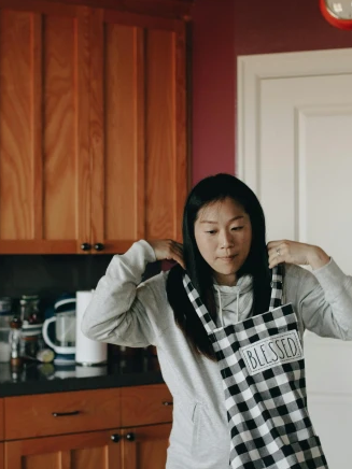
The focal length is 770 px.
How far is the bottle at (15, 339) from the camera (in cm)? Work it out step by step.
Edges: (15, 317), (15, 367)
Actual size ≈ 19.1 cm
Size in pixels = 367 − 317 = 50 px
Depth = focal length × actual size ÷ size in pixels = 770 × 19.1 ÷ 50 = 294.1 cm
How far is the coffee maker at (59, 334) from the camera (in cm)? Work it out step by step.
Edges: (61, 299), (61, 364)
Actual size ≈ 25.5 cm
Size in pixels = 364 − 299 = 65 px
Depth = focal length × actual size ÷ size in pixels = 770 × 25.5 ÷ 65 = 302.1 cm
